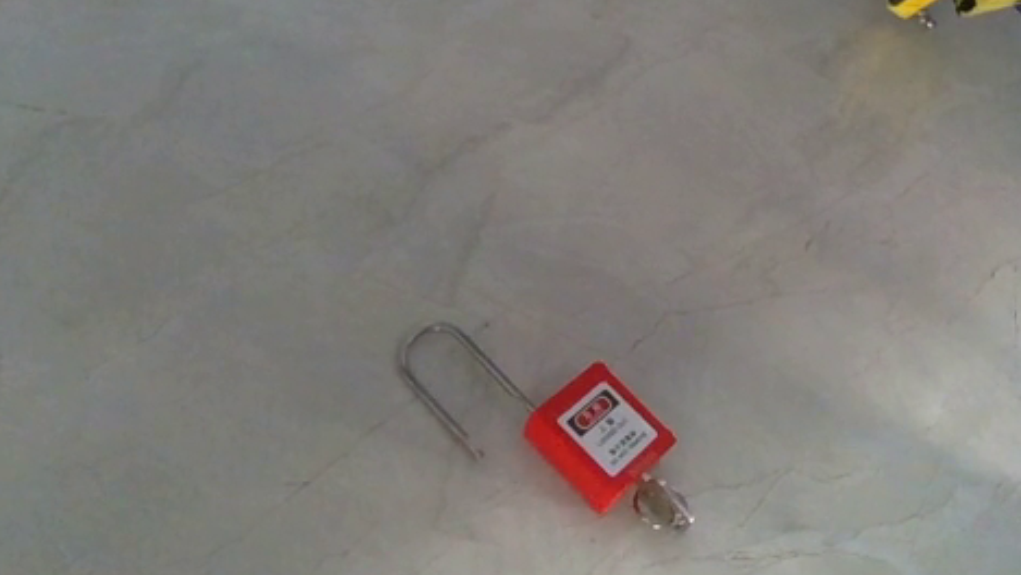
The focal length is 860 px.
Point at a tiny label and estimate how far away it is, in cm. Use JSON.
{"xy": [604, 423], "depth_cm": 32.6}
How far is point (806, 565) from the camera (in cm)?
34.6
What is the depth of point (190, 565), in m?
0.28
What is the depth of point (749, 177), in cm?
44.1
